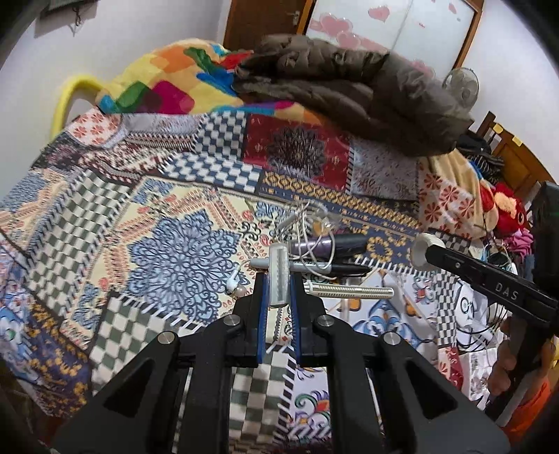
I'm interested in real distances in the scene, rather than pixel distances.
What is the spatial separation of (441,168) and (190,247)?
1.902 feet

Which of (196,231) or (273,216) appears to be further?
(273,216)

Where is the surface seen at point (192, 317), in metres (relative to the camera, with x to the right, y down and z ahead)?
(-0.081, 0.085, 0.174)

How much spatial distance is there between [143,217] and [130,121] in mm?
366

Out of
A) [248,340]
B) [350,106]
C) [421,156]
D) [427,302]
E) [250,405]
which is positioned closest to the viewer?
[248,340]

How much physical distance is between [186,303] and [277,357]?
0.098 metres

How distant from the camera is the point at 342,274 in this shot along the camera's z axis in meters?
0.219

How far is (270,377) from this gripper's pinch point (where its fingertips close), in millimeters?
104

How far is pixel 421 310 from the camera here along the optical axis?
0.728ft

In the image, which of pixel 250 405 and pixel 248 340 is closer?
pixel 248 340

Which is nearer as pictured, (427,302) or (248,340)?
(248,340)

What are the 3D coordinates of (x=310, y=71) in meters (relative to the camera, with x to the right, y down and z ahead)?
(0.062, -0.308, 0.346)

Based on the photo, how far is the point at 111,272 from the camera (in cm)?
17.5

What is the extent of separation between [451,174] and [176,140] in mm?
674

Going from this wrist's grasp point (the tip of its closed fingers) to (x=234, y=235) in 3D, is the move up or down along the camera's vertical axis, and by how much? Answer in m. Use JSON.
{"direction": "up", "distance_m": 0.023}

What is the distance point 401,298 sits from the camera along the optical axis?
0.754ft

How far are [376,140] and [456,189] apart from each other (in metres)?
0.207

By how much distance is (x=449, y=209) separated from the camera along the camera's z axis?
329mm

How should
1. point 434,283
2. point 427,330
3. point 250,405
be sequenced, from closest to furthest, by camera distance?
1. point 250,405
2. point 427,330
3. point 434,283

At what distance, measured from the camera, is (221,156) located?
393 millimetres

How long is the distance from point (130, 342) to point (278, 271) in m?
0.159

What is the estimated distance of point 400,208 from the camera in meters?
0.384

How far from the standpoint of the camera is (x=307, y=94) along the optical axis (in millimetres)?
351

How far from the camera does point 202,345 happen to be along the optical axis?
63mm

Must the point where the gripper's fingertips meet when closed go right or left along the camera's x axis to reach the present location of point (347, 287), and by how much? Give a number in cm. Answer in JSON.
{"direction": "right", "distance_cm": 4.8}

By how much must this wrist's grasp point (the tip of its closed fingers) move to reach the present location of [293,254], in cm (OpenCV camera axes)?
(1.4, -0.4, 9.5)

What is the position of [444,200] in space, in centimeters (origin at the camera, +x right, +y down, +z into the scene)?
(33.1, -4.9, 33.8)
